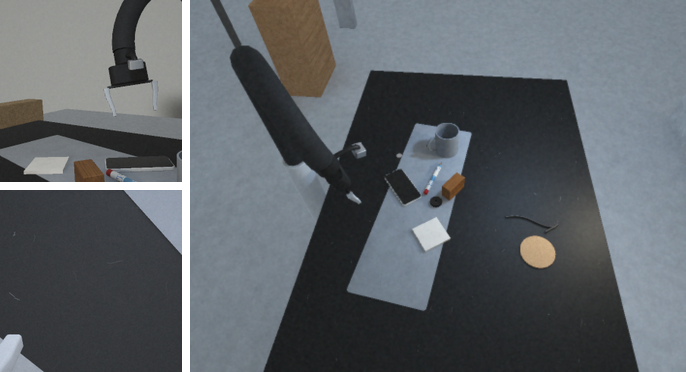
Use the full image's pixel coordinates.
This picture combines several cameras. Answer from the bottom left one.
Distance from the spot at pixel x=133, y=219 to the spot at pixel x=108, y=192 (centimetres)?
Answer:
3.5 cm
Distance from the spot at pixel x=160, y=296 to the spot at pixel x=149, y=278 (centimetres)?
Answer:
2.1 cm
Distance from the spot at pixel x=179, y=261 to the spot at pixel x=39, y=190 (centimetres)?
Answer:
15.2 cm
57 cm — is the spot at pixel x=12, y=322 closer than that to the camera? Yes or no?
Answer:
yes
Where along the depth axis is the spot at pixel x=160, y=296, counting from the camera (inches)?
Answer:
8.2 in
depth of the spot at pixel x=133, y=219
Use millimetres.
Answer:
203 mm
